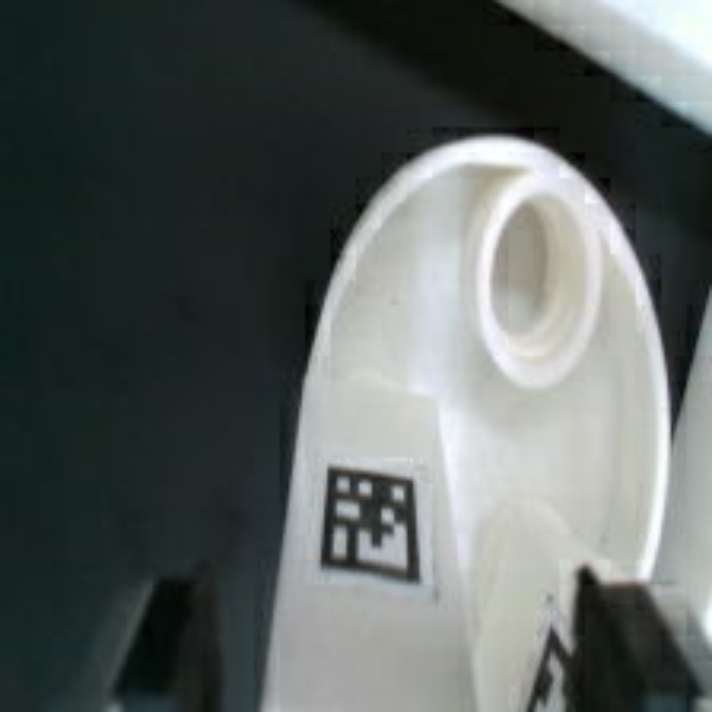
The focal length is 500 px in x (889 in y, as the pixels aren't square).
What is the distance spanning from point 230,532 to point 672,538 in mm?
144

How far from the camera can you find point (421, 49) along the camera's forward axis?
0.510 ft

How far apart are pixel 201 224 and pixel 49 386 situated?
59 mm

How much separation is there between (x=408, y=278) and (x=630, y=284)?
0.060 metres

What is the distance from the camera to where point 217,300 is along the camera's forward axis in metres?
0.163

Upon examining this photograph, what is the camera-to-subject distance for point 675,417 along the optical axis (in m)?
0.167

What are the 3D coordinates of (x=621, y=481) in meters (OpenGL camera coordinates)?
(0.080, -0.023, -0.155)

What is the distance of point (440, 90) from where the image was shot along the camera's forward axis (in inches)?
6.17

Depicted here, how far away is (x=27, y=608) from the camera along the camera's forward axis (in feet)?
0.568

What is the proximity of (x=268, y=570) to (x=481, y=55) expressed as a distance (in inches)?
4.64

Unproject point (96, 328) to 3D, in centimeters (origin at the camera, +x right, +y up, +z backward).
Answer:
(-8.6, 0.4, -16.3)

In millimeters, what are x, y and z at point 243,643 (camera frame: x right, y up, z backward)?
(-41, -58, -175)

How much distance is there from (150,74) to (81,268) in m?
0.042

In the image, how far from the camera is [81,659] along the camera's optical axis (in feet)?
0.575

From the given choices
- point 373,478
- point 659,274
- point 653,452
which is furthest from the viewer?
point 659,274

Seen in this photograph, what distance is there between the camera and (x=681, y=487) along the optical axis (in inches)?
6.27

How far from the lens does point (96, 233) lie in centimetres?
16.0

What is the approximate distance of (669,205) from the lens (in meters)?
0.161

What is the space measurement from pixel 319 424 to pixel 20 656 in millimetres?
129

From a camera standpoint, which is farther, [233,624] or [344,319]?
[233,624]

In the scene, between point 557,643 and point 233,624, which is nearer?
point 557,643

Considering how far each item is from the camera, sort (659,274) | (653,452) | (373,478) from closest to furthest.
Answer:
(373,478) < (653,452) < (659,274)

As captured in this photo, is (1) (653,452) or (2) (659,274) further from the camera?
(2) (659,274)
